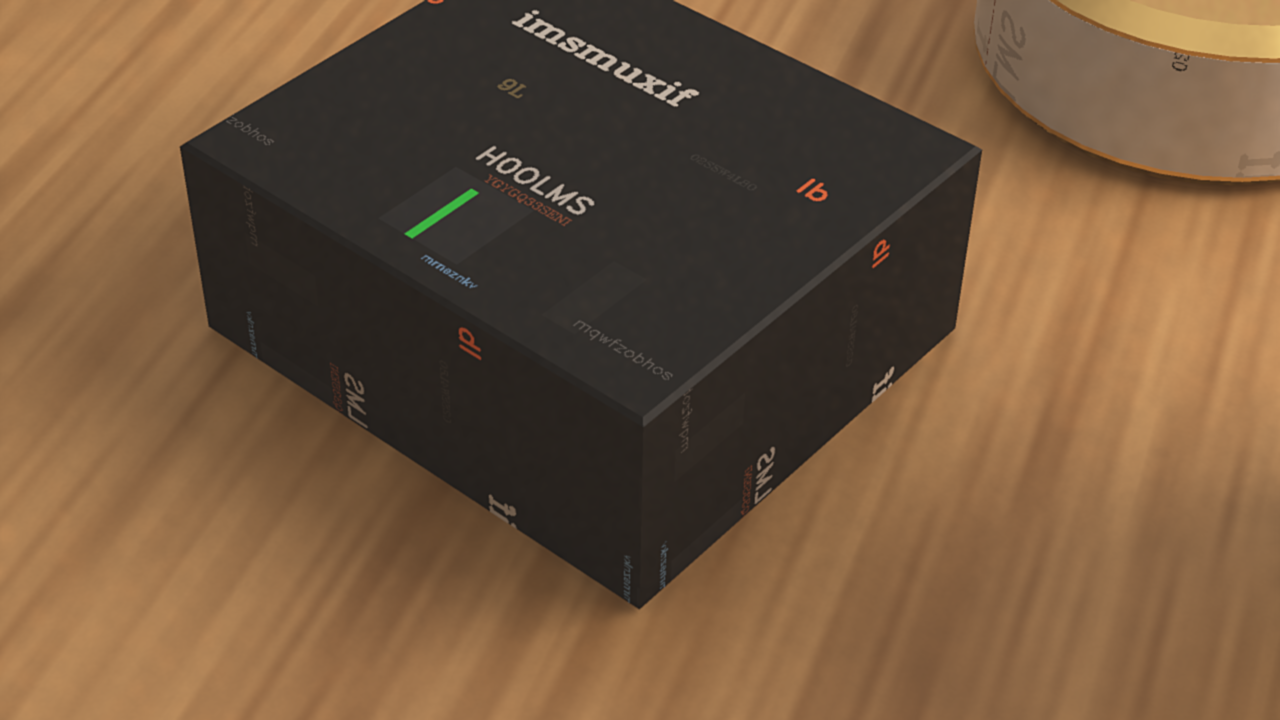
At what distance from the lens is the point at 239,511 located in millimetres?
337

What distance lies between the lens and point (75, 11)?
437mm

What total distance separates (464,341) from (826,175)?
6.4 centimetres

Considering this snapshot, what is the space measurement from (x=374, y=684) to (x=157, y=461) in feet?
0.19

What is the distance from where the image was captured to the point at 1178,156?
1.290 ft

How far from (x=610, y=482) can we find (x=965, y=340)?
8.6 cm

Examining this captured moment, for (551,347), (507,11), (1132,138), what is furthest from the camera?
(1132,138)

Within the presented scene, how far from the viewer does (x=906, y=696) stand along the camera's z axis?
31.3 cm

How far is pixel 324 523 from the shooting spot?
336 millimetres

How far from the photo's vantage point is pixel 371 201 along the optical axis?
331mm

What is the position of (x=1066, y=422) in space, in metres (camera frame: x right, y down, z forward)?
(0.069, 0.010, 0.355)

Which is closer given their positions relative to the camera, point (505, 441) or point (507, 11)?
point (505, 441)

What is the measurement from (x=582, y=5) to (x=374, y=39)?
0.04 m

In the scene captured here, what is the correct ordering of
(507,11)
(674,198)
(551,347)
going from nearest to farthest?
(551,347) → (674,198) → (507,11)

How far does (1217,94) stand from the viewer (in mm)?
383

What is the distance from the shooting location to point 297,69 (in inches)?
16.68

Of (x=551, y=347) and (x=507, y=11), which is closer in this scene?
(x=551, y=347)

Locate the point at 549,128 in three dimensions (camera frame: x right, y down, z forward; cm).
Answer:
(-1.4, -3.7, 34.5)

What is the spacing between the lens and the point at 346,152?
0.34 m

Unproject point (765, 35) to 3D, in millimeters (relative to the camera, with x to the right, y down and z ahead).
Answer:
(25, -65, 434)

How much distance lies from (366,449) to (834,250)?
8.2 centimetres

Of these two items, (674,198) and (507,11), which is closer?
(674,198)
